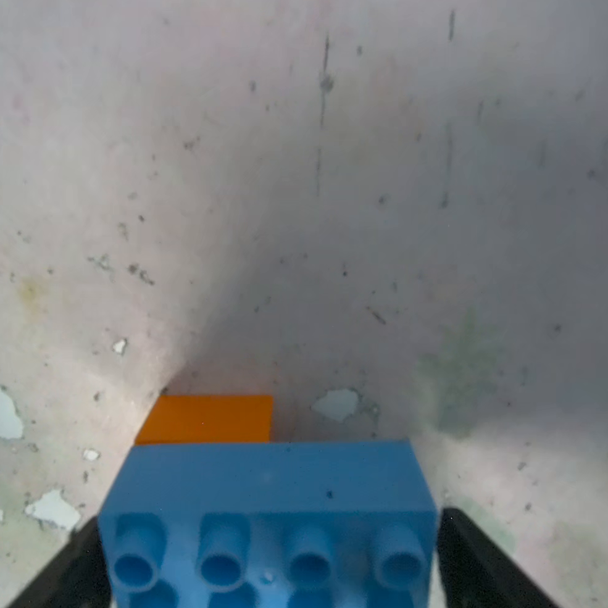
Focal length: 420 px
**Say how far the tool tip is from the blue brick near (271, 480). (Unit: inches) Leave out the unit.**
0.7

